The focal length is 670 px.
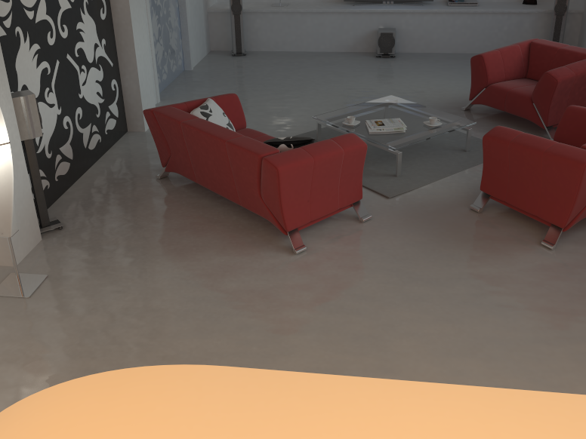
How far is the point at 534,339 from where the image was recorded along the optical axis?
3970 millimetres

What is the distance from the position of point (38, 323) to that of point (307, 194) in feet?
6.64

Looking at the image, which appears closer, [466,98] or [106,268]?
[106,268]

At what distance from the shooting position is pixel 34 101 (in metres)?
4.80

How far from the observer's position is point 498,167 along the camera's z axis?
17.1 feet

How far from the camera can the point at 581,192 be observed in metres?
4.68

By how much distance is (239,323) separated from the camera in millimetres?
4161

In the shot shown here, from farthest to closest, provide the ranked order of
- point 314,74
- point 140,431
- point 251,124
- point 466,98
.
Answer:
point 314,74
point 466,98
point 251,124
point 140,431

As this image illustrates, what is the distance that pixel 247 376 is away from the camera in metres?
1.13

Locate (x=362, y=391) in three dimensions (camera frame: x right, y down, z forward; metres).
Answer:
(0.11, 0.28, 1.09)

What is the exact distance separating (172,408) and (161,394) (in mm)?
41

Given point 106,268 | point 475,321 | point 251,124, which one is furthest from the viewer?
point 251,124

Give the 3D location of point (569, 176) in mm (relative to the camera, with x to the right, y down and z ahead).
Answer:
(1911, -296, 4653)

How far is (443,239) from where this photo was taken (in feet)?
16.5

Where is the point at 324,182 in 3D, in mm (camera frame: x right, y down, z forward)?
(233, -272, 4971)

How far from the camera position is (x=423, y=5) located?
10.0 metres

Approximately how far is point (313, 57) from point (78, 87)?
15.4 ft

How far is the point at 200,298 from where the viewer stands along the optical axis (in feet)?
14.5

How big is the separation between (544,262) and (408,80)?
461cm

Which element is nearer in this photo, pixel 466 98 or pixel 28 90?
pixel 28 90

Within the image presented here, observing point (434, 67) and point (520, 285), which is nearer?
point (520, 285)

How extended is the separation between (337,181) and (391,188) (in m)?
0.90

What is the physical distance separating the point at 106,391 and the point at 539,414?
0.70m
